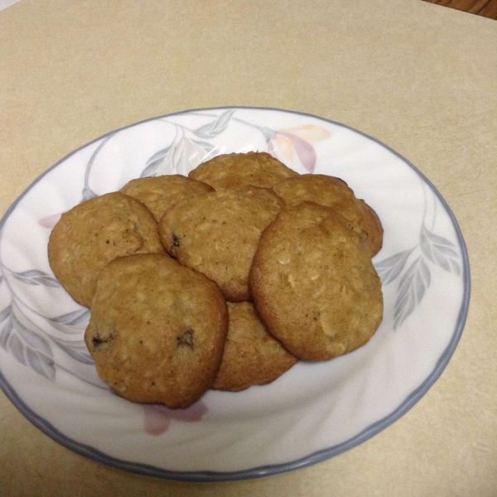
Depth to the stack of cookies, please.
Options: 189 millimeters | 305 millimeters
305 millimeters

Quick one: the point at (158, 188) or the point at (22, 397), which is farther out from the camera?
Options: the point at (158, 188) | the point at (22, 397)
the point at (158, 188)

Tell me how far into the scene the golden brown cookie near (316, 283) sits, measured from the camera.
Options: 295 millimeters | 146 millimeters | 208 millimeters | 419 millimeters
295 millimeters

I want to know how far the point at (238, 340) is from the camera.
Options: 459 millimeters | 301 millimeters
301 millimeters

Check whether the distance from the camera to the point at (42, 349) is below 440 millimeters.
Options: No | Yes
Yes

